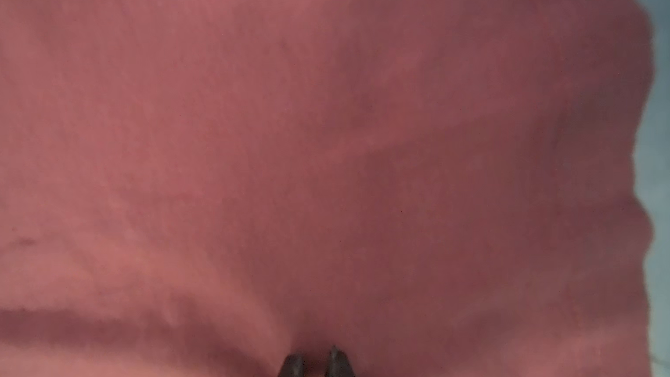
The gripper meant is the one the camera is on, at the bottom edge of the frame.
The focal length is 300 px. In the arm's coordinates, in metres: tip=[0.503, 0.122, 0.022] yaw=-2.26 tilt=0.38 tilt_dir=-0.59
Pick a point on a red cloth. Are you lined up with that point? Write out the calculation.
Red cloth: at (235, 156)
Where the gripper would land: (315, 372)
Gap right in the image ≈ -0.024 m
Gap up in the image ≈ 0.065 m
Image right, in the arm's axes = (cos(yaw), sin(yaw)) = (cos(-2.26), sin(-2.26)) = (-0.636, -0.772)
Image up, in the arm's axes = (-sin(yaw), cos(yaw)) = (0.772, -0.636)
Move = gap right × image right + gap up × image up = -0.024 × (-0.636, -0.772) + 0.065 × (0.772, -0.636) = (0.065, -0.023) m
New position = tip + move = (0.503, 0.122) + (0.065, -0.023) = (0.568, 0.099) m
Distance to move = √(0.065² + (-0.023)²) = 0.069 m
Lined up (within 0.02 m)? 0.069 ≥ 0.02, so no
